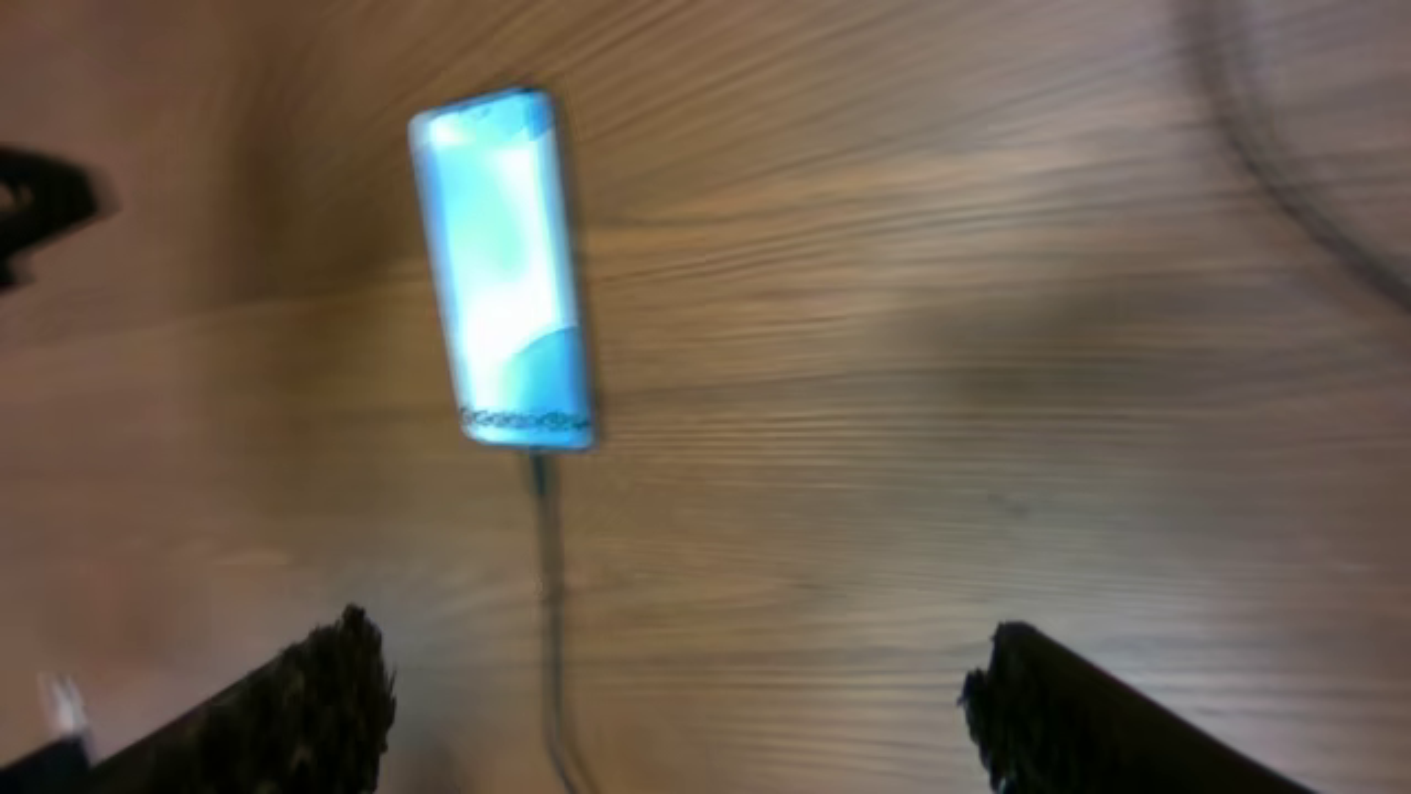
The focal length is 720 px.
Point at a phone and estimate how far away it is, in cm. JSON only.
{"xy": [481, 140], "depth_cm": 31.6}
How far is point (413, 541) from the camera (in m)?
0.417
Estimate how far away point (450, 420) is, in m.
0.378
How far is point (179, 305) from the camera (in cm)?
48.0
